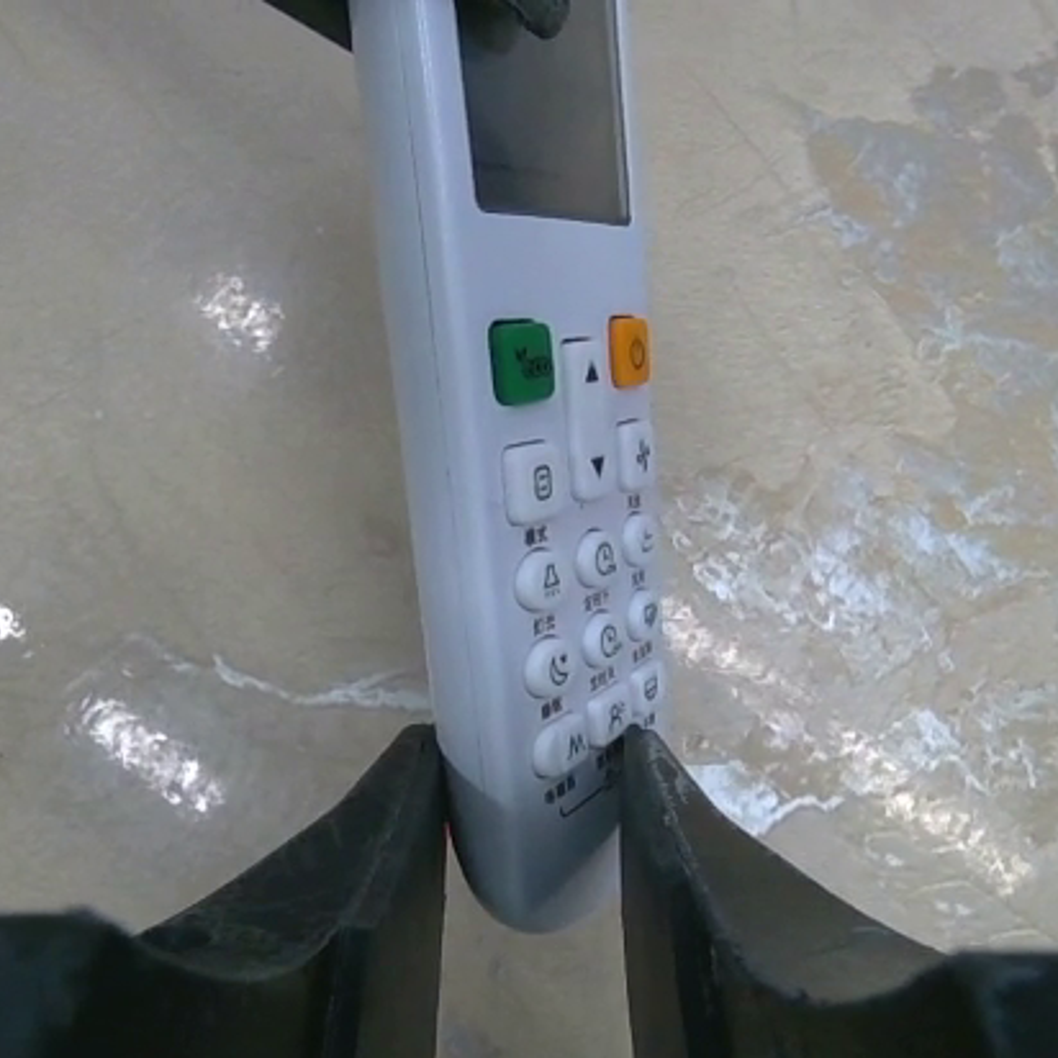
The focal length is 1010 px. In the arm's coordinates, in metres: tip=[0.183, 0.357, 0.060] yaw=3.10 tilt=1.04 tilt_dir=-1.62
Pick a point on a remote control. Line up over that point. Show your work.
Remote control: at (509, 199)
Going straight down, the gripper lands at: (534, 753)
Error right in the image ≈ -0.003 m
Error up in the image ≈ 0.061 m
Image right, in the arm's axes = (cos(yaw), sin(yaw)) = (cos(3.10), sin(3.10)) = (-0.999, 0.042)
Image up, in the arm's axes = (-sin(yaw), cos(yaw)) = (-0.042, -0.999)
Move = error right × image right + error up × image up = -0.003 × (-0.999, 0.042) + 0.061 × (-0.042, -0.999) = (0.000, -0.061) m
Goal = tip + move = (0.183, 0.357) + (0.000, -0.061) = (0.183, 0.296) m
Length of the move = √(0.000² + (-0.061)²) = 0.061 m
Lined up before the move (within 0.02 m)? 0.061 ≥ 0.02, so no
